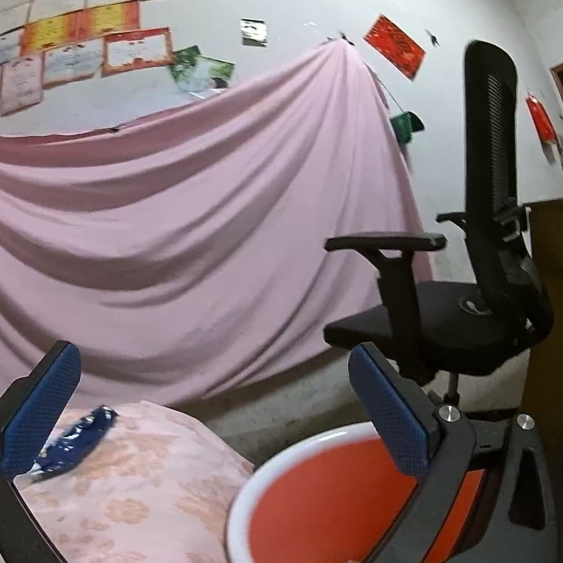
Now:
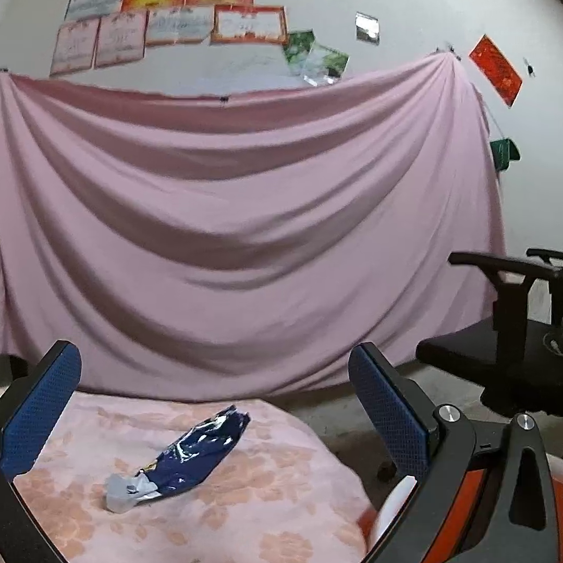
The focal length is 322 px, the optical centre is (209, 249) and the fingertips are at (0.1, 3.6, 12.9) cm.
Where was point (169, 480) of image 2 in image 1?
[50, 462]
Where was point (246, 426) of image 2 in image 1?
[114, 420]
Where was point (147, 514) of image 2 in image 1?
[38, 489]
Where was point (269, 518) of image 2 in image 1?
[121, 489]
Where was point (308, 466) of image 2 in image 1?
[166, 450]
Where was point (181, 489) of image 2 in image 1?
[62, 470]
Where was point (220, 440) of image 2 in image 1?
[93, 432]
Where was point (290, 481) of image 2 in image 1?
[145, 462]
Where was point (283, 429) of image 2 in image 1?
[153, 421]
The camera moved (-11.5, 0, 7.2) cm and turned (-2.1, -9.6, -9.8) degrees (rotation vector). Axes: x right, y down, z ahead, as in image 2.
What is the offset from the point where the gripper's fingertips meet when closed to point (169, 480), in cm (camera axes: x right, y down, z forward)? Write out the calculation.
In image 1: (50, 462)
Lens distortion: too large to triangulate
Estimated depth ≈ 19.3 cm
Right of the camera ≈ -3.0 cm
Down from the camera ≈ 17.2 cm
Offset = (right, down, depth) - fingertips = (-3.0, 17.2, 19.3) - (0.1, 3.6, 12.9) = (-3.1, 13.6, 6.4) cm
Between the fingers? no
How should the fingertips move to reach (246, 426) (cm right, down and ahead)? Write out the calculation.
In image 1: (114, 420)
Lens distortion: too large to triangulate
Estimated depth ≈ 25.8 cm
Right of the camera ≈ 3.3 cm
Down from the camera ≈ 16.0 cm
Offset = (right, down, depth) - fingertips = (3.3, 16.0, 25.8) - (0.1, 3.6, 12.9) = (3.2, 12.4, 12.9) cm
Between the fingers? no
